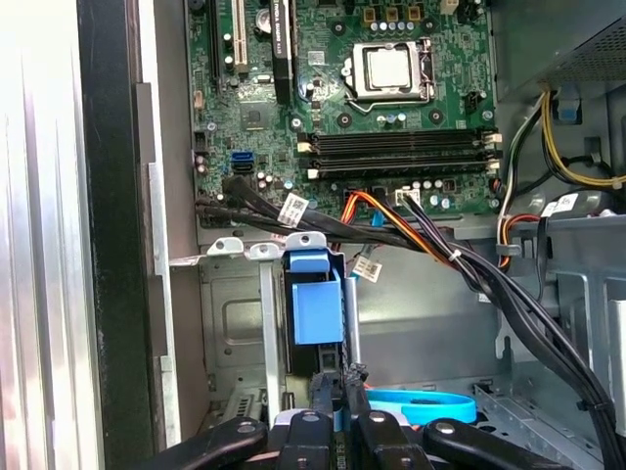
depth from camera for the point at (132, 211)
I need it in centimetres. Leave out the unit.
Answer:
14.5
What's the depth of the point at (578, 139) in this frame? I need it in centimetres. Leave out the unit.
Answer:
33.3
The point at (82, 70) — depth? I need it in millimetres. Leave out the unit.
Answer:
145
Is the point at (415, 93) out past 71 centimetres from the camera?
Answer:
no
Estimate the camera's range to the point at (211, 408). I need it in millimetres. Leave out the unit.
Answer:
300
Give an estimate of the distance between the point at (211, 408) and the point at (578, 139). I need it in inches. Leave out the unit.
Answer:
15.0
